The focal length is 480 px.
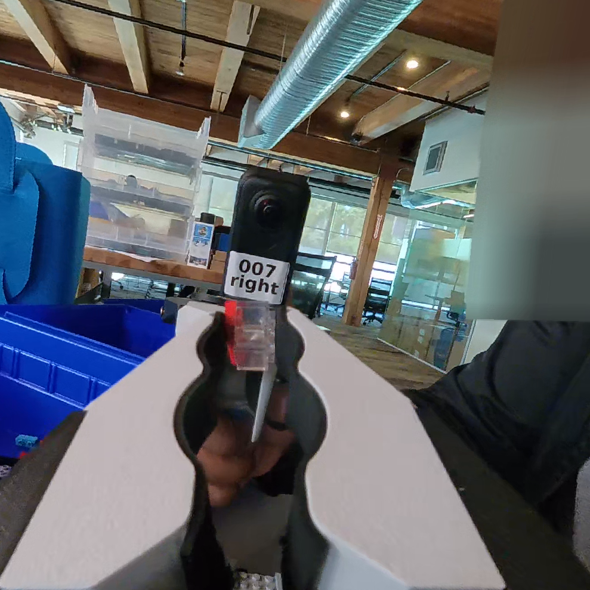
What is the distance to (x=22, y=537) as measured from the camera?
0.062 meters

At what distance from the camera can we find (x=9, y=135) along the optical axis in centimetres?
50.5

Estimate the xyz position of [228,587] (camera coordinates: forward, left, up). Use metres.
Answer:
(0.265, 0.042, -0.179)

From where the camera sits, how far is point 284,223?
306mm

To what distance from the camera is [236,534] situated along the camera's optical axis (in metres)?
0.339

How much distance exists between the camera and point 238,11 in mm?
5032

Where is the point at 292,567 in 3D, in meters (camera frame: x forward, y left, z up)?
(0.296, 0.003, -0.182)

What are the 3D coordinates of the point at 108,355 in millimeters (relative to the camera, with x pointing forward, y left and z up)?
(384, 159, -53)

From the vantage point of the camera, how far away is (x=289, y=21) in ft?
17.365

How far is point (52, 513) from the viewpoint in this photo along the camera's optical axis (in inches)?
2.60

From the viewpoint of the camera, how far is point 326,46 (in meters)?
3.702

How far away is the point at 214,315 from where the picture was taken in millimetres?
126
